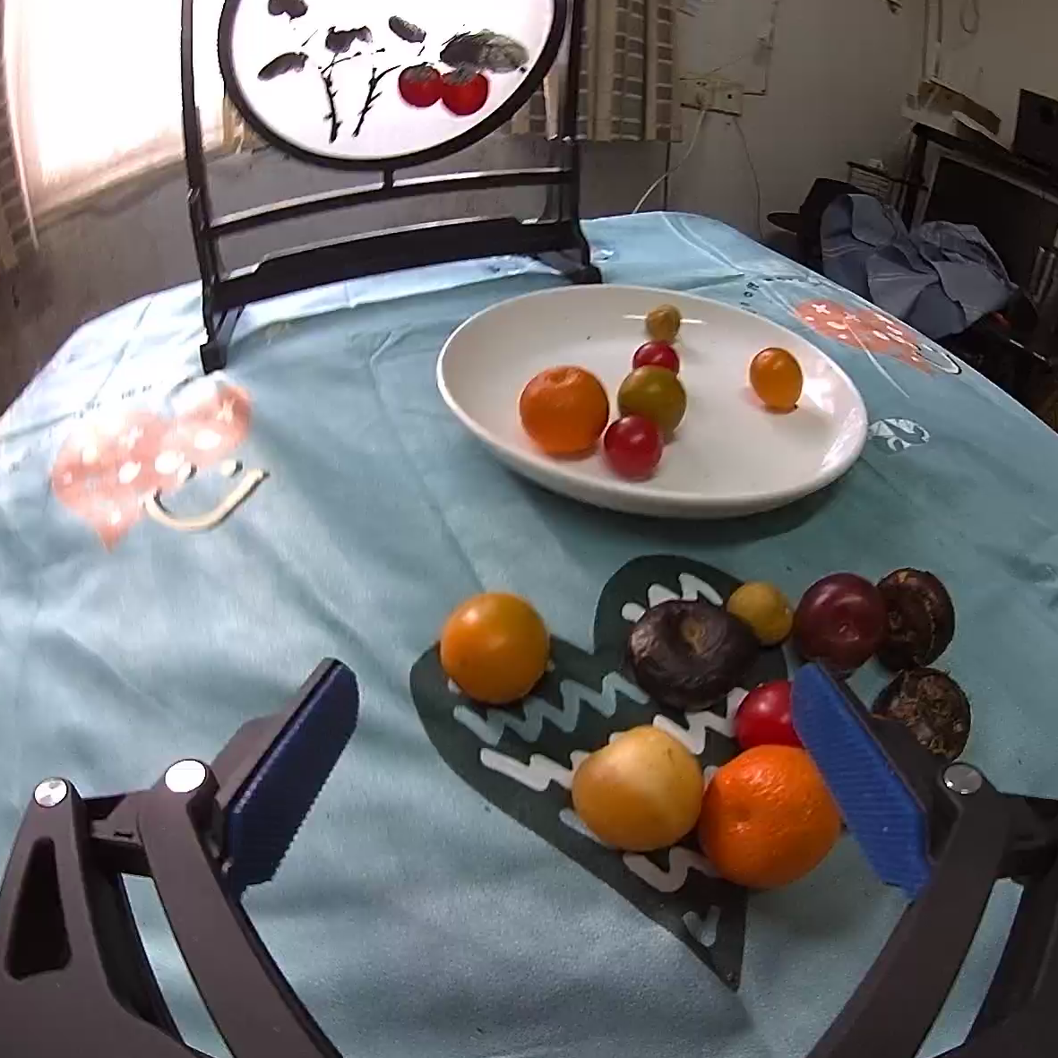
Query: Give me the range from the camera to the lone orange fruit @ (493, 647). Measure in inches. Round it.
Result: Depth: 7in.
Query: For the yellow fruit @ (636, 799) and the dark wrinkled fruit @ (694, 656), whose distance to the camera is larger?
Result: I think the dark wrinkled fruit.
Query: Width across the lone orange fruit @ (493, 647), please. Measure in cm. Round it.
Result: Close to 4cm.
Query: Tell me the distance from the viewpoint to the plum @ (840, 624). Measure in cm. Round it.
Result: Its depth is about 19cm.
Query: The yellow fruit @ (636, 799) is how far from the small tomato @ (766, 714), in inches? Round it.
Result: Approximately 2in.
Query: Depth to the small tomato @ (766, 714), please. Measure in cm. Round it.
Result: It's roughly 16cm from the lens.
